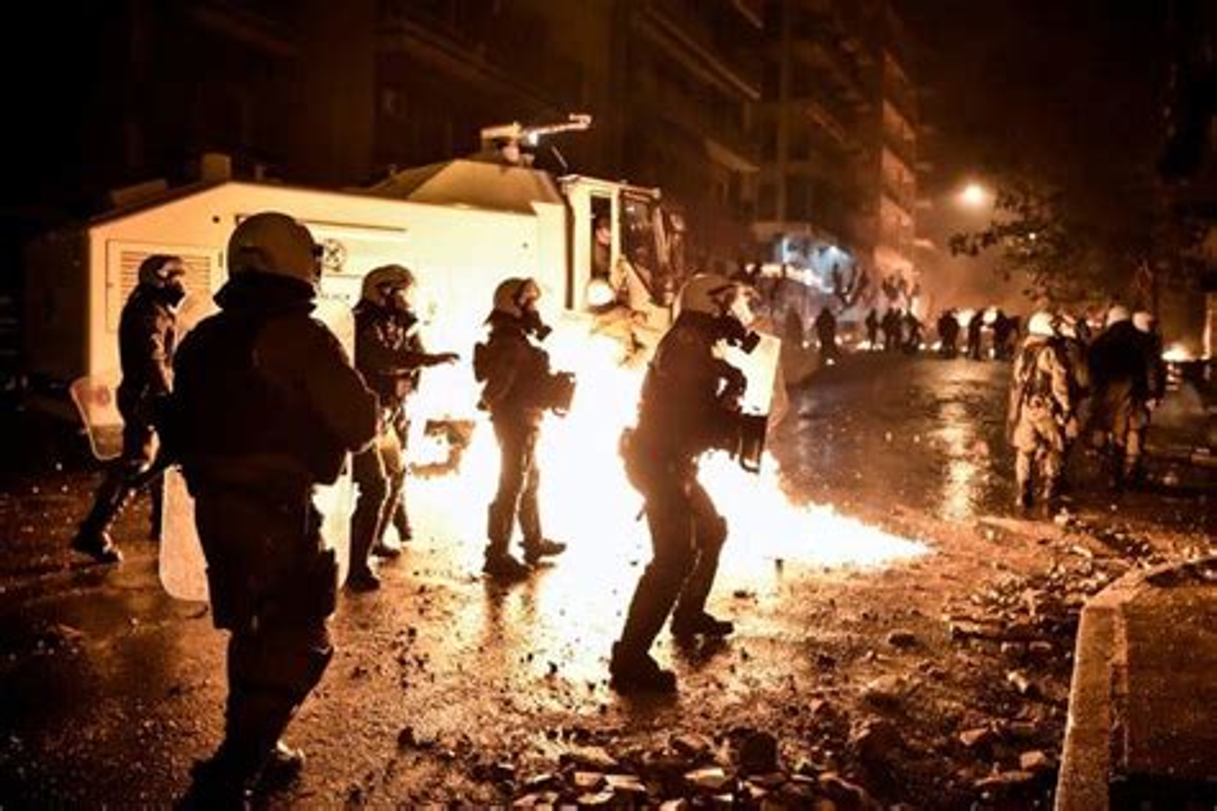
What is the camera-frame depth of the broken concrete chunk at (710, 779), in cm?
427.3
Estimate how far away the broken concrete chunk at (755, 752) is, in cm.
449.6
